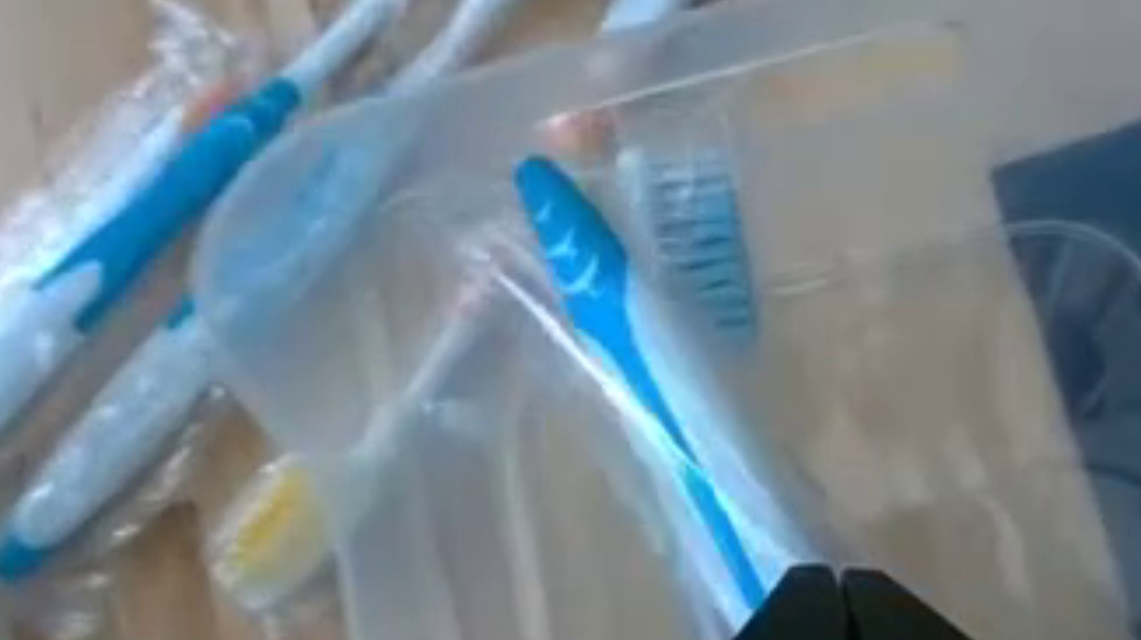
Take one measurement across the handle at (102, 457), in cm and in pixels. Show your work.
True span ≈ 6.1 cm
Opposite edges: (6, 578), (201, 335)
Apparent span = sqrt((201 - 6)^2 + (578 - 335)^2) = 312 px
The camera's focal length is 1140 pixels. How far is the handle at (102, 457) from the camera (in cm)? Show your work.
Depth = focal length * true span / apparent span = 1140 * 6.1 / 312 = 22.3 cm
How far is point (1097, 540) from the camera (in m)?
0.196
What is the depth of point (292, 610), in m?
0.215
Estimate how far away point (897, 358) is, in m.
0.206
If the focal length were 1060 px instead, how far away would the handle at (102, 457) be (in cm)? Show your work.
Depth = focal length * true span / apparent span = 1060 * 6.1 / 312 = 20.7 cm
